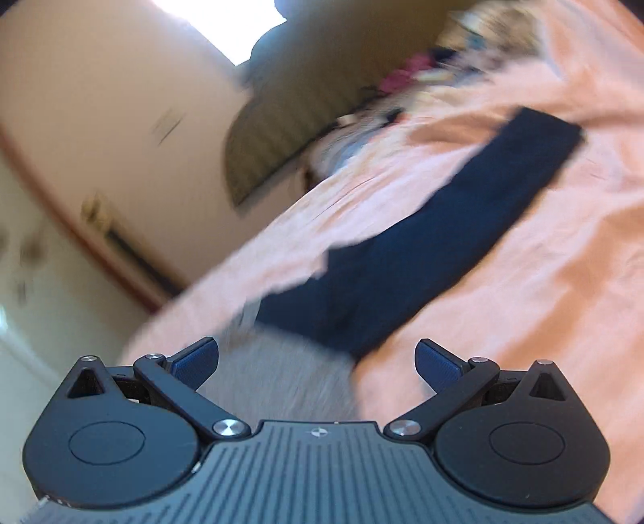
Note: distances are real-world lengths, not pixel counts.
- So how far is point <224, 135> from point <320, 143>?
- A string stretched from point <224, 135> to point <320, 143> would measure 45.7 centimetres.
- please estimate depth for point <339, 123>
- Along the camera's viewing axis, point <339, 123> is 114.8 centimetres out.
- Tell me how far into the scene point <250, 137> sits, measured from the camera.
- Point <250, 137> sits 119.1 centimetres from the camera.
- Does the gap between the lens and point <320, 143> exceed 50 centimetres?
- Yes
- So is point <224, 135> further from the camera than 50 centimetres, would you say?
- Yes
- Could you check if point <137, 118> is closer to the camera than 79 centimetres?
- No
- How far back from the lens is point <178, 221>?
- Point <178, 221> lies at roughly 133.0 centimetres from the camera.
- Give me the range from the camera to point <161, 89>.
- In this image, the depth of point <161, 89> is roughly 105.1 centimetres.
